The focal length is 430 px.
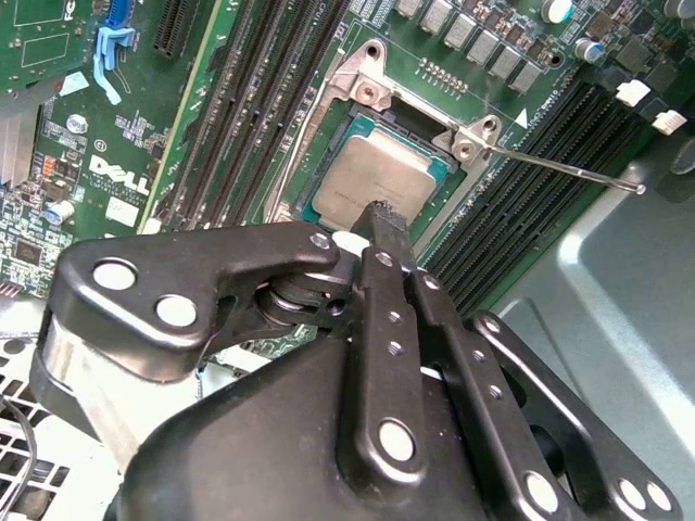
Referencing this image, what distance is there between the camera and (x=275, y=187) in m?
0.189

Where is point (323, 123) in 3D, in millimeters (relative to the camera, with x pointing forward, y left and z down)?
(175, 9, -54)

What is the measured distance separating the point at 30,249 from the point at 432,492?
22.5cm

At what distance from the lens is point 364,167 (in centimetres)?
17.7

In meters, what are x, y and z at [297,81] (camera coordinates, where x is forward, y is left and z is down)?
(0.165, 0.019, -0.067)

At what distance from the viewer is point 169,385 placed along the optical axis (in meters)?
0.070

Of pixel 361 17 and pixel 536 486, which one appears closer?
pixel 536 486

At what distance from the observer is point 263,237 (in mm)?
104

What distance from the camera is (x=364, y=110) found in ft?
0.553

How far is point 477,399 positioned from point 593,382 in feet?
0.333

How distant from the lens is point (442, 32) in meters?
0.155

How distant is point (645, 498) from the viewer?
3.27 inches

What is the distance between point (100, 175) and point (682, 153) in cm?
24.0

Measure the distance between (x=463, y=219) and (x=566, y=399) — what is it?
108mm

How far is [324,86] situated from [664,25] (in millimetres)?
127

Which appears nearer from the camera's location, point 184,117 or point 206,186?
point 184,117

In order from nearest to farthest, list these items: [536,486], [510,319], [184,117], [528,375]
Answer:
[536,486], [528,375], [184,117], [510,319]

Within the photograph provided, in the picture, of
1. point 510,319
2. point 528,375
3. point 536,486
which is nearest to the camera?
point 536,486

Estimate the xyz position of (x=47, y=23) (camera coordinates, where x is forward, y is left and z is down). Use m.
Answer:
(0.117, 0.082, -0.064)

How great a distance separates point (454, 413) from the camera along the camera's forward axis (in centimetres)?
8.8

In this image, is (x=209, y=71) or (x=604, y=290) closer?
(x=209, y=71)

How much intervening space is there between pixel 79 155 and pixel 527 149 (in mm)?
191

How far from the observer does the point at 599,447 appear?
0.091 m
